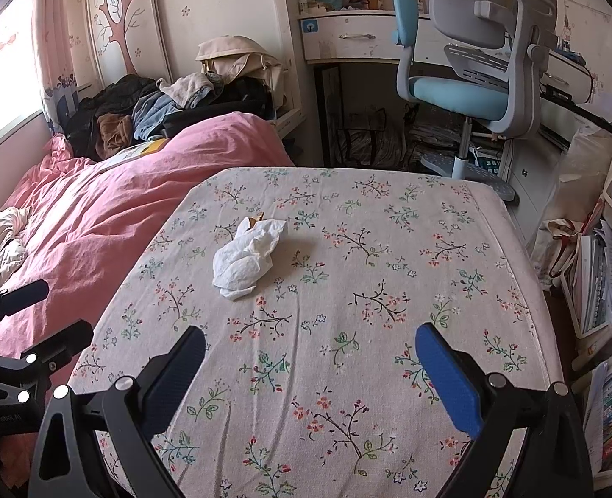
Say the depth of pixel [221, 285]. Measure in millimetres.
about 261 millimetres
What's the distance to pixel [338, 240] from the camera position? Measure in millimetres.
about 300 millimetres
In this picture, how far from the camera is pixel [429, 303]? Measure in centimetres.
about 22.3 centimetres
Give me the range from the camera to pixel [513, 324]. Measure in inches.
about 7.2 inches
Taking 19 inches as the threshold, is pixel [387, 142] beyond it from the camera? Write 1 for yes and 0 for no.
1
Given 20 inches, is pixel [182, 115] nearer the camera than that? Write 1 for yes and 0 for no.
0
